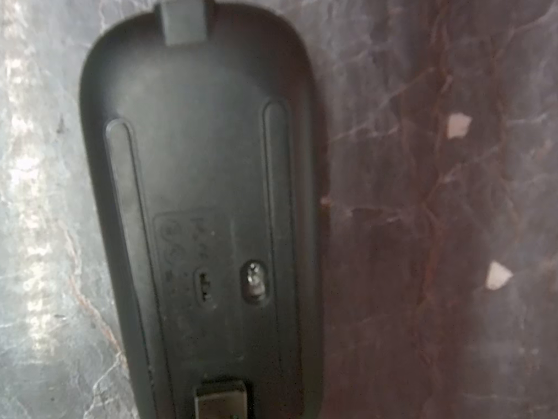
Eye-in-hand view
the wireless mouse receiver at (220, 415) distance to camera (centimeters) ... 8.6
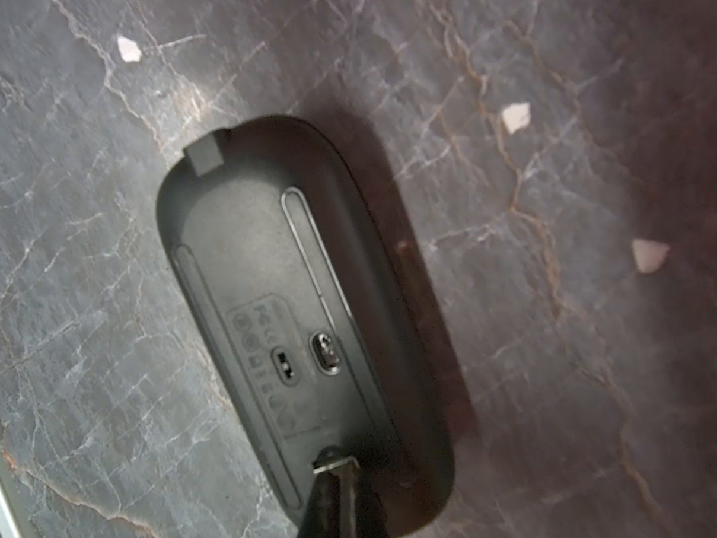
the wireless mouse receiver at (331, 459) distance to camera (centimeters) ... 10.0
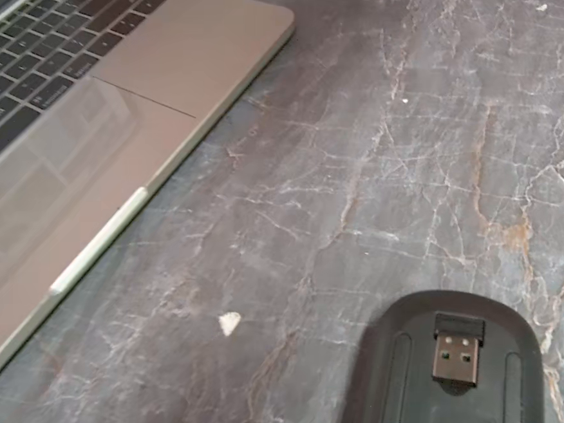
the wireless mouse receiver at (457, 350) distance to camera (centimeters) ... 11.7
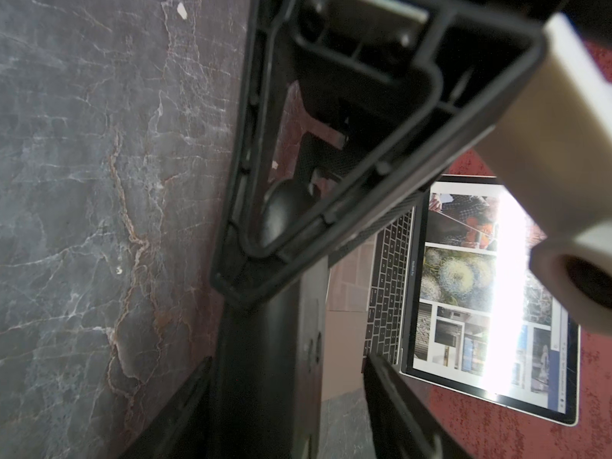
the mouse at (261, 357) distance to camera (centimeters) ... 6.9
